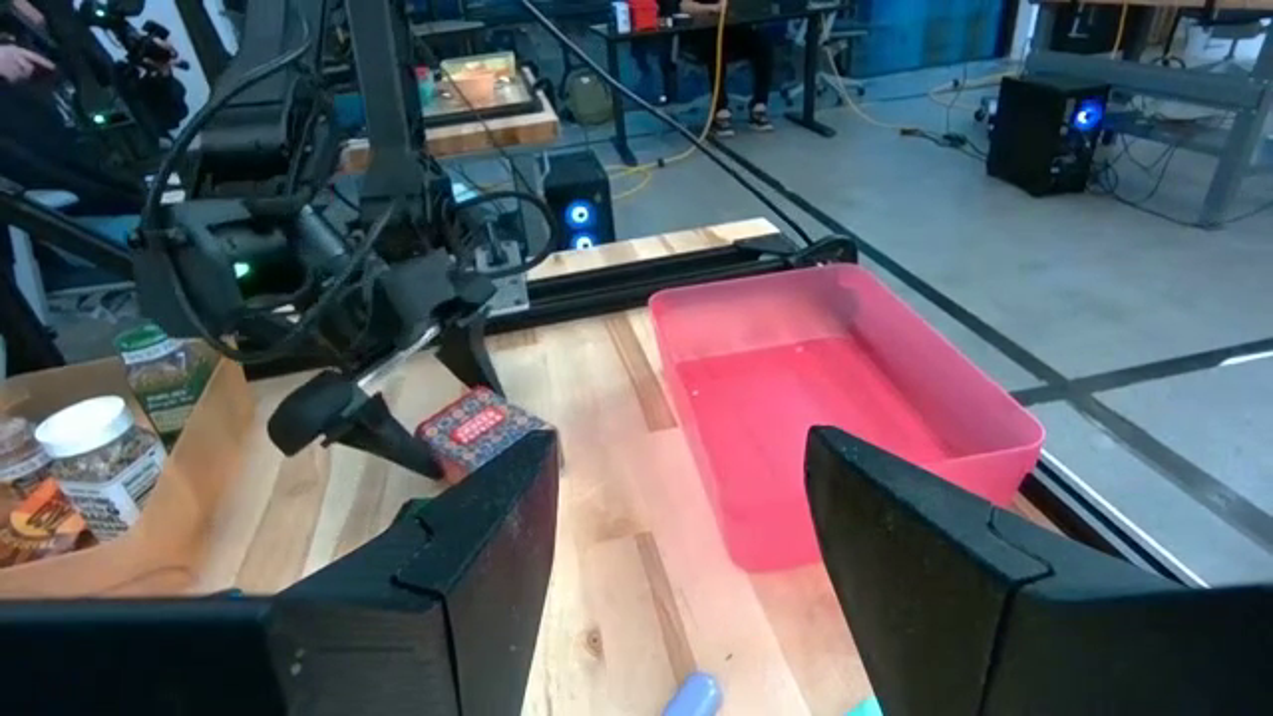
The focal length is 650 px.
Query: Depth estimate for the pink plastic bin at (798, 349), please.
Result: roughly 60.3cm
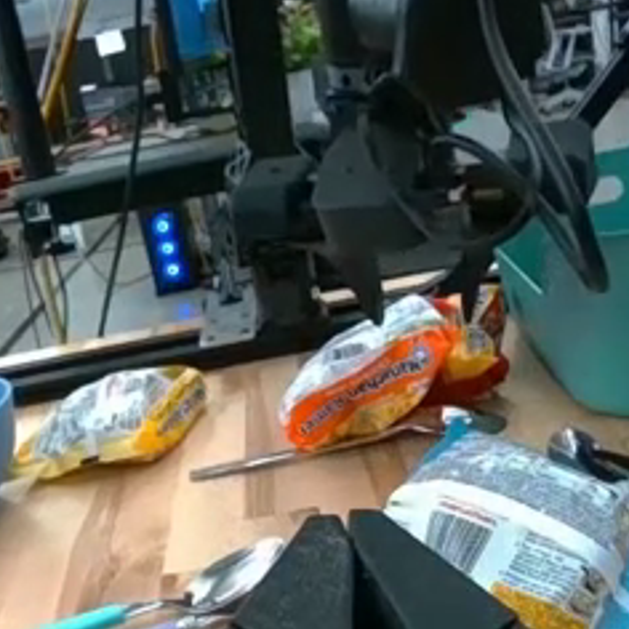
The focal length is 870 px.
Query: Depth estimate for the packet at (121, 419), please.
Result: roughly 57.5cm
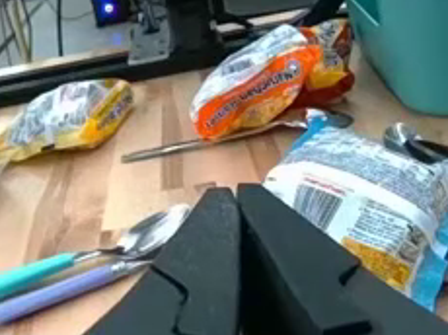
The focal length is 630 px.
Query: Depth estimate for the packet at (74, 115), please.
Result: roughly 57.6cm
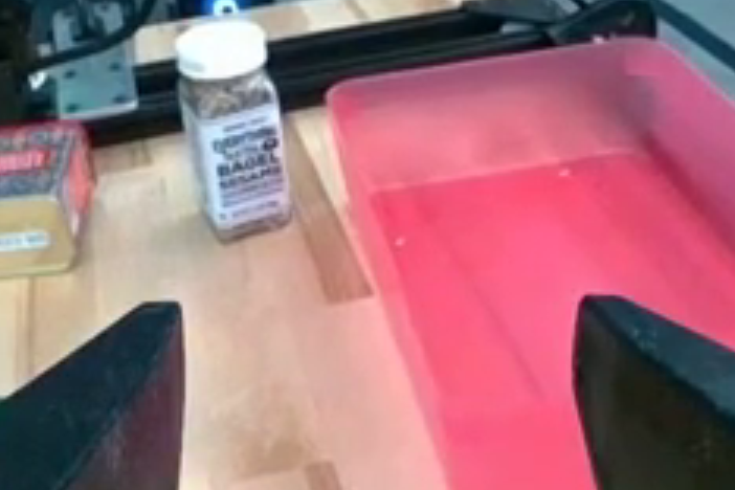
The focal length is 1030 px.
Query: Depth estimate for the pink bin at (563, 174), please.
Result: roughly 60.2cm
